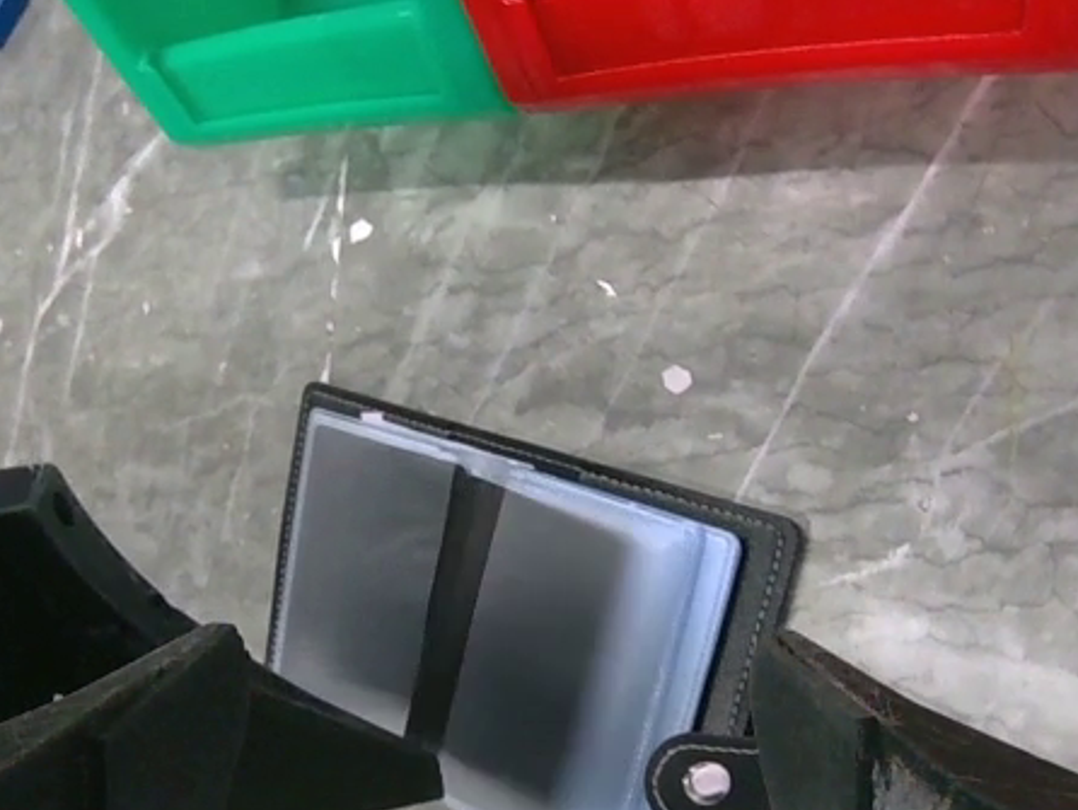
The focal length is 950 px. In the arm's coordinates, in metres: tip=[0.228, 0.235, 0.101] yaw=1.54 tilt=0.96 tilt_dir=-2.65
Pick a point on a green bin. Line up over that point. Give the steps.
Green bin: at (240, 47)
Where the gripper would land: (732, 576)
Offset right in the picture ≈ -0.116 m
Offset up in the picture ≈ 0.128 m
Picture right, in the arm's axes = (cos(yaw), sin(yaw)) = (cos(1.54), sin(1.54)) = (0.031, 1.000)
Picture up, in the arm's axes = (-sin(yaw), cos(yaw)) = (-1.000, 0.031)
Move = offset right * picture right + offset up * picture up = -0.116 * (0.031, 1.000) + 0.128 * (-1.000, 0.031) = (-0.132, -0.112) m
Target = tip + move = (0.228, 0.235) + (-0.132, -0.112) = (0.096, 0.123) m
Distance to move = sqrt((-0.132)^2 + (-0.112)^2) = 0.173 m
Lined up before the move (within 0.02 m)? 0.173 >= 0.02, so no
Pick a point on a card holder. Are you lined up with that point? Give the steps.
Card holder: at (535, 610)
Where the gripper would land: (732, 576)
Offset right in the picture ≈ -0.055 m
Offset up in the picture ≈ -0.014 m
Picture right, in the arm's axes = (cos(yaw), sin(yaw)) = (cos(1.54), sin(1.54)) = (0.031, 1.000)
Picture up, in the arm's axes = (-sin(yaw), cos(yaw)) = (-1.000, 0.031)
Move = offset right * picture right + offset up * picture up = -0.055 * (0.031, 1.000) + (-0.014) * (-1.000, 0.031) = (0.012, -0.055) m
Target = tip + move = (0.228, 0.235) + (0.012, -0.055) = (0.240, 0.180) m
Distance to move = sqrt(0.012^2 + (-0.055)^2) = 0.056 m
Lined up (within 0.02 m)? 0.056 >= 0.02, so no
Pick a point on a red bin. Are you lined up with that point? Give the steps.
Red bin: at (595, 30)
Where the gripper would land: (732, 576)
Offset right in the picture ≈ -0.016 m
Offset up in the picture ≈ 0.113 m
Picture right, in the arm's axes = (cos(yaw), sin(yaw)) = (cos(1.54), sin(1.54)) = (0.031, 1.000)
Picture up, in the arm's axes = (-sin(yaw), cos(yaw)) = (-1.000, 0.031)
Move = offset right * picture right + offset up * picture up = -0.016 * (0.031, 1.000) + 0.113 * (-1.000, 0.031) = (-0.113, -0.012) m
Target = tip + move = (0.228, 0.235) + (-0.113, -0.012) = (0.115, 0.223) m
Distance to move = sqrt((-0.113)^2 + (-0.012)^2) = 0.114 m
Lined up (within 0.02 m)? 0.114 >= 0.02, so no
